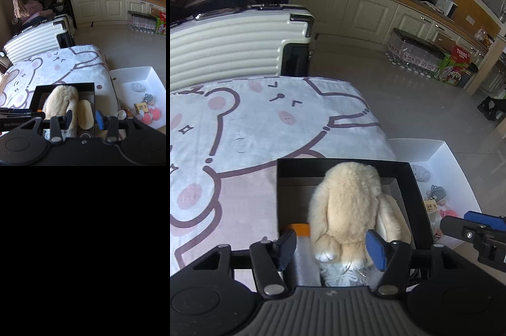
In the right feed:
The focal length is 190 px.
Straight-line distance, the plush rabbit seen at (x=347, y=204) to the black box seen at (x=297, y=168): 87 mm.
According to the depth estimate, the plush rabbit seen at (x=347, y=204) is 221 mm from the camera.
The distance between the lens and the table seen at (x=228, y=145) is 310 mm.
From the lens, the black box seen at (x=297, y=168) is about 259 mm away.
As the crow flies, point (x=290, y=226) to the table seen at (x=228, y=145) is 203 mm.
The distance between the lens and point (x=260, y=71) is 429 mm.
